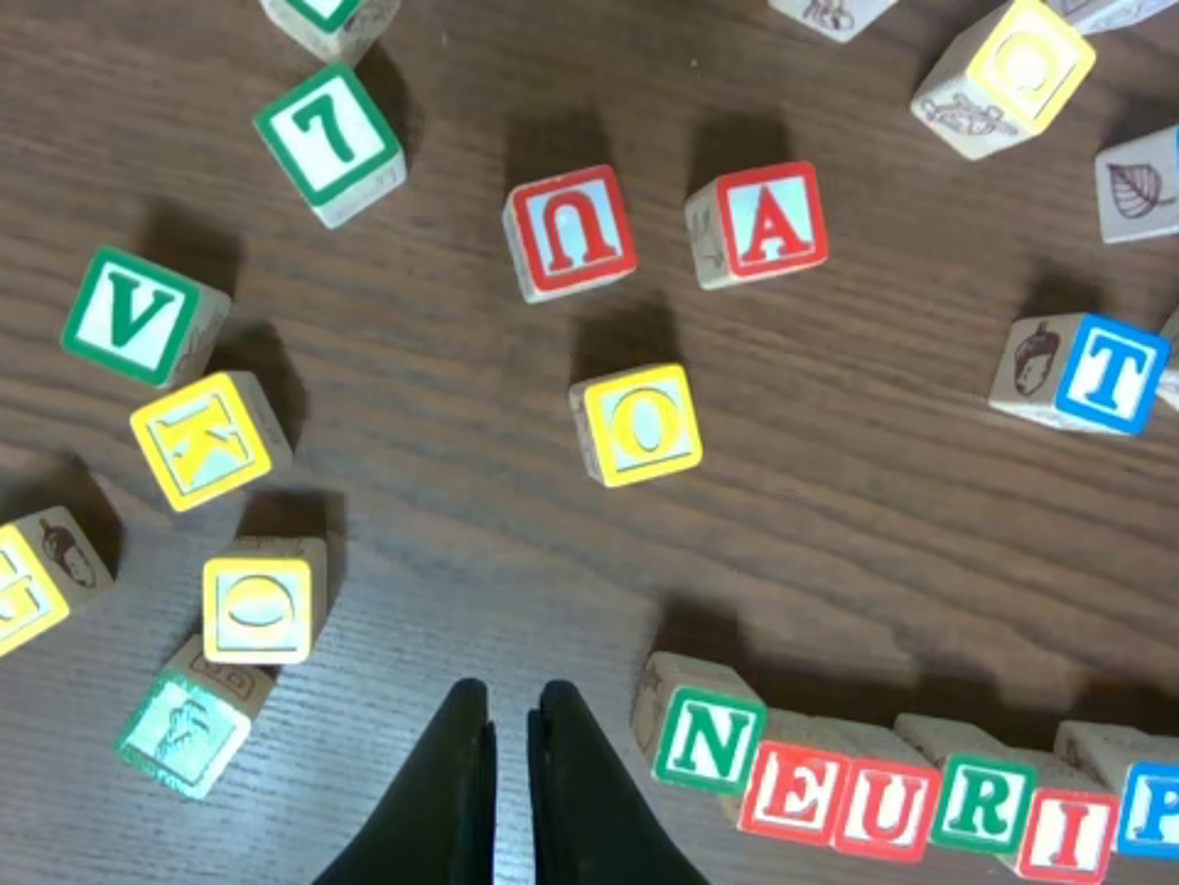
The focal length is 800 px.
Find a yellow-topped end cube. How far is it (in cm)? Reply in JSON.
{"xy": [264, 581], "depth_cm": 22.2}
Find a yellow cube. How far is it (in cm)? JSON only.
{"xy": [634, 414], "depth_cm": 22.6}
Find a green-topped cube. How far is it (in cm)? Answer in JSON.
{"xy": [322, 126], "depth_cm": 21.3}
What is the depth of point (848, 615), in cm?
26.8
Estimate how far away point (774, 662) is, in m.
0.267
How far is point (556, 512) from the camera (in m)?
0.258
